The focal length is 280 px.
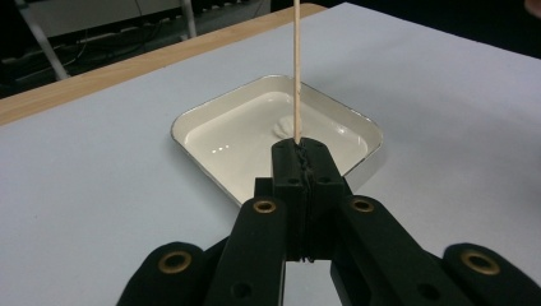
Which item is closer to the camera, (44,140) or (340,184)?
(340,184)

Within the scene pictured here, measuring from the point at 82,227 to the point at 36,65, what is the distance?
6.186 ft

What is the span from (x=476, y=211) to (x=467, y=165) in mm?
51

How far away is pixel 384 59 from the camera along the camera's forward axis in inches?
15.12

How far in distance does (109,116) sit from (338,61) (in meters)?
0.289

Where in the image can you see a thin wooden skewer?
(296, 70)

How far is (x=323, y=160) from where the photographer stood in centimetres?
9.1

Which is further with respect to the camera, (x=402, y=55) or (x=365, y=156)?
(x=402, y=55)

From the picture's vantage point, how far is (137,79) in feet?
1.114

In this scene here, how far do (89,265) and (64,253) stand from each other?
23 millimetres

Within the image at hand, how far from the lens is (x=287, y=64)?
1.213 feet

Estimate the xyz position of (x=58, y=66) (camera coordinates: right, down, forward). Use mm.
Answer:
(-1041, -425, 1345)

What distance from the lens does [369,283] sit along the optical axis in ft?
0.181

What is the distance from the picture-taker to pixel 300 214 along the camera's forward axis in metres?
0.078

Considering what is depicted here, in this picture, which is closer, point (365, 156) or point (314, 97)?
point (365, 156)

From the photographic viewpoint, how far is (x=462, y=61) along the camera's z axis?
1.258 ft

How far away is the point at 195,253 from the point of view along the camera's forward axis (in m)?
0.060

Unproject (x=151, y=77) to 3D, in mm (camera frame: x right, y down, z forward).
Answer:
(-149, -96, 345)
